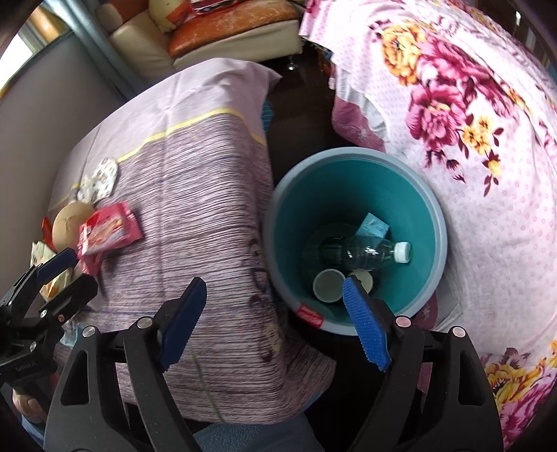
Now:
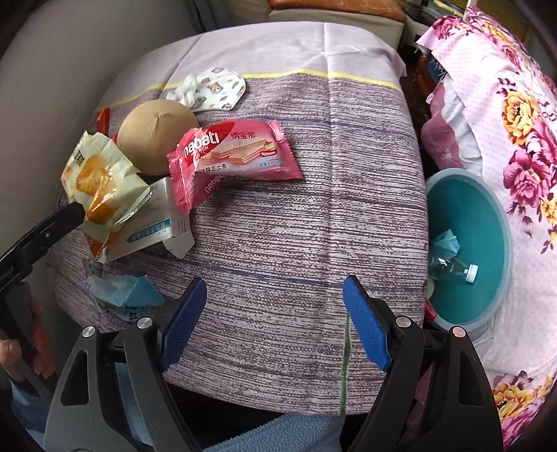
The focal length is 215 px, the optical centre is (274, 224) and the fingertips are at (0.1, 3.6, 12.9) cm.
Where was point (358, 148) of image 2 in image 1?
[179, 194]
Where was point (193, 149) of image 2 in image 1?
[81, 240]
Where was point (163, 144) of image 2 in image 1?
[73, 239]
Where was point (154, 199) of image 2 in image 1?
[78, 276]
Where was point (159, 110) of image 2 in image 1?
[66, 216]
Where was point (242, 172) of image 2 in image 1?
[105, 247]
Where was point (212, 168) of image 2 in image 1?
[88, 251]
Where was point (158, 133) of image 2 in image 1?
[68, 233]
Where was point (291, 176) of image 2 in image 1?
[133, 239]
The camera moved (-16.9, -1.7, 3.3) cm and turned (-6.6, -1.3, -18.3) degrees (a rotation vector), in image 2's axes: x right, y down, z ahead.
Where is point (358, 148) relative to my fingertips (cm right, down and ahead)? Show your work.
Match in image 1: (179, 194)
Lens distortion: too large to triangulate
Estimated depth ~ 19.3 cm
Right of the camera ~ 8.3 cm
Down from the camera ~ -7.6 cm
Offset = (right, down, depth) - fingertips = (8.3, -7.6, 19.3) - (0.1, 3.6, 12.9) = (8.2, -11.2, 6.4) cm
If I closed now, would that point be between the fingertips? no
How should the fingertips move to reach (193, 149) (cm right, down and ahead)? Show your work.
Match in image 1: (81, 240)
Lens distortion: too large to triangulate
Estimated depth ~ 16.1 cm
Right of the camera ~ -6.7 cm
Down from the camera ~ -6.2 cm
Offset = (right, down, depth) - fingertips = (-6.7, -6.2, 16.1) - (0.1, 3.6, 12.9) = (-6.8, -9.8, 3.2) cm
If I closed now, would that point be between the fingertips? no
